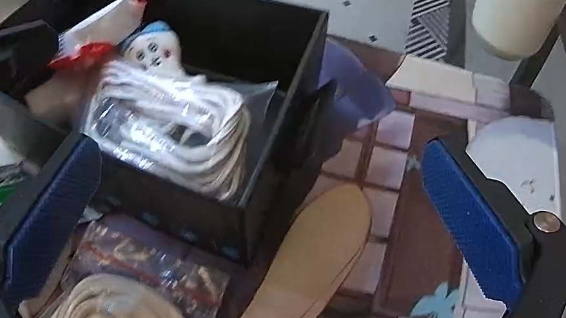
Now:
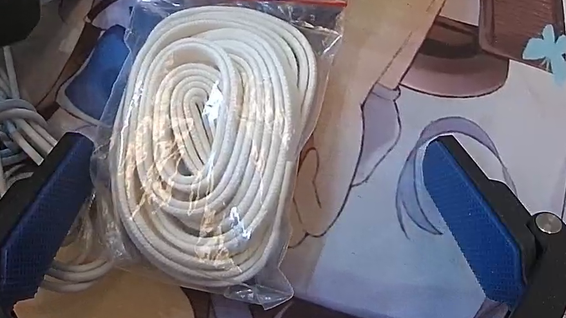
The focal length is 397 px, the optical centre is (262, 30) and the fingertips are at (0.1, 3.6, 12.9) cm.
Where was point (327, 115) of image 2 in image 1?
out of view
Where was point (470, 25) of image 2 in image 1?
[367, 293]
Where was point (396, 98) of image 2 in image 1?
out of view
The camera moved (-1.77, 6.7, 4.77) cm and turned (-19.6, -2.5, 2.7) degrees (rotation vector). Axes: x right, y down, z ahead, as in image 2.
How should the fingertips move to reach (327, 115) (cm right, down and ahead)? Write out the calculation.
Match in image 1: out of view, so can't triangulate
Depth ≈ 12.5 cm
Right of the camera = (x - centre x) × depth / focal length = (327 - 262) × 12.5 / 397 = 2.0 cm
Down from the camera = (y - centre y) × depth / focal length = (115 - 30) × 12.5 / 397 = 2.7 cm
From the fingertips = (right, down, depth) - fingertips = (2.0, 2.7, 12.5) - (0.1, 3.6, 12.9) = (1.9, -0.9, -0.4) cm
If I closed now, would that point be between the fingertips? yes
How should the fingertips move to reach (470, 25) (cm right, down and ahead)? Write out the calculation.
Match in image 1: (367, 293)
Lens distortion: too large to triangulate
Depth ≈ 13.8 cm
Right of the camera ≈ 8.0 cm
Down from the camera ≈ -0.2 cm
From the fingertips = (right, down, depth) - fingertips = (8.0, -0.2, 13.8) - (0.1, 3.6, 12.9) = (7.9, -3.8, 0.9) cm
If I closed now, would that point be between the fingertips? no
